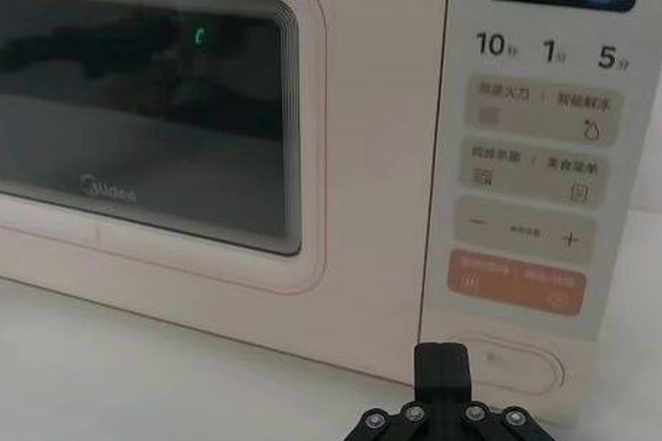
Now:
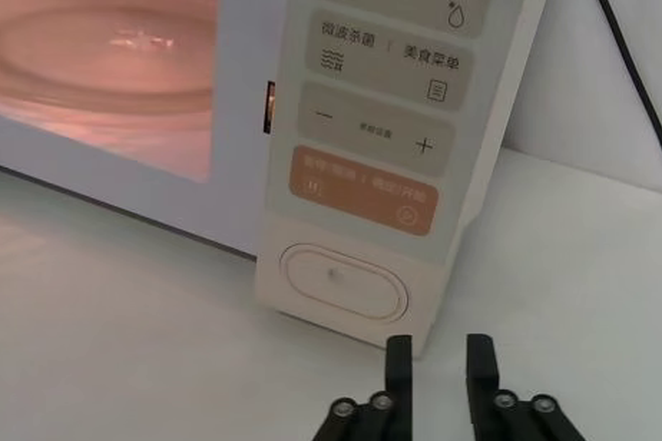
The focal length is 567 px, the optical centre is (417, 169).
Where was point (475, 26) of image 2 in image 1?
[608, 137]
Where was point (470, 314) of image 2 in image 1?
[605, 375]
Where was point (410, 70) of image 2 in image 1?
[554, 178]
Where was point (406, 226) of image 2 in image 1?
[558, 309]
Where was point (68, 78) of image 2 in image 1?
hidden
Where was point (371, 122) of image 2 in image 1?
[521, 224]
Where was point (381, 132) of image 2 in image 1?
[531, 231]
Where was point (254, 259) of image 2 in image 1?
hidden
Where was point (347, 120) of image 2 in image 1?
[499, 225]
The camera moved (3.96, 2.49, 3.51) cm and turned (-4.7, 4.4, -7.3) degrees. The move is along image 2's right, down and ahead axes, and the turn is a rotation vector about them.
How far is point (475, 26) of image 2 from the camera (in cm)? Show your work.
Same point in image 1: (608, 137)
Lens distortion: small
With the camera's turn undone = (608, 137) rotated by (4.7, -4.4, 7.3) degrees = (567, 113)
Shift in x = 567 - 475 = 92 px
Pixels from centre = 567 - 417 = 150 px
Depth = (focal length * move right - pixels from centre * move ahead) / shift = (567 * 3.96 - 150 * 3.51) / 92 = (2245.32 - 526.5) / 92 = 1718.82 / 92 = 18.7 cm
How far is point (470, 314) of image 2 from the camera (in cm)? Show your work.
Same point in image 1: (605, 375)
Lens distortion: small
With the camera's turn undone = (605, 375) rotated by (4.7, -4.4, 7.3) degrees = (530, 339)
Shift in x = 530 - 470 = 60 px
Pixels from centre = 530 - 417 = 113 px
Depth = (focal length * move right - pixels from centre * move ahead) / shift = (567 * 3.96 - 113 * 3.51) / 60 = (2245.32 - 396.63) / 60 = 1848.69 / 60 = 30.8 cm
